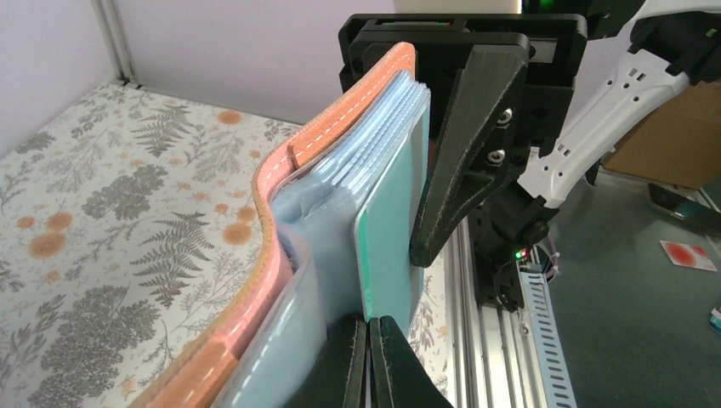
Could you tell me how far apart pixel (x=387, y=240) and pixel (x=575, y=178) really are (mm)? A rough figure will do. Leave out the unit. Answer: 445
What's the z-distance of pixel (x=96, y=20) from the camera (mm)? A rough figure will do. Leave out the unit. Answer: 691
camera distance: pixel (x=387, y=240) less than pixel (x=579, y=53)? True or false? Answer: True
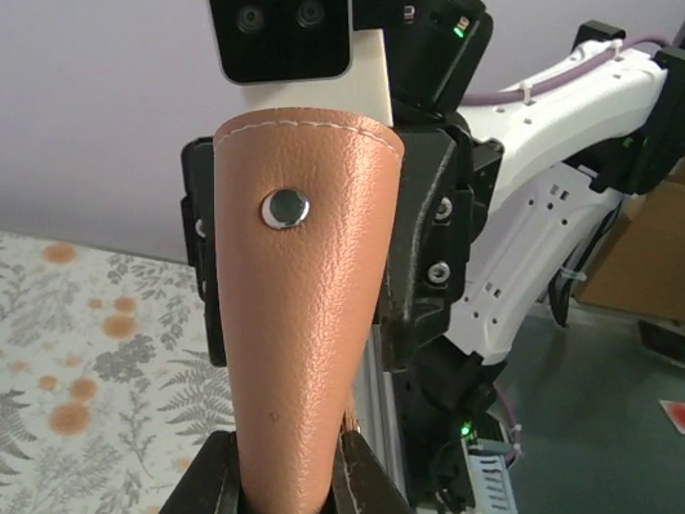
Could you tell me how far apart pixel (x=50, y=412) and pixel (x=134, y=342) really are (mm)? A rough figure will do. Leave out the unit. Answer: 133
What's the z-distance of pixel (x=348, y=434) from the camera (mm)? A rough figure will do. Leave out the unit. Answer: 86
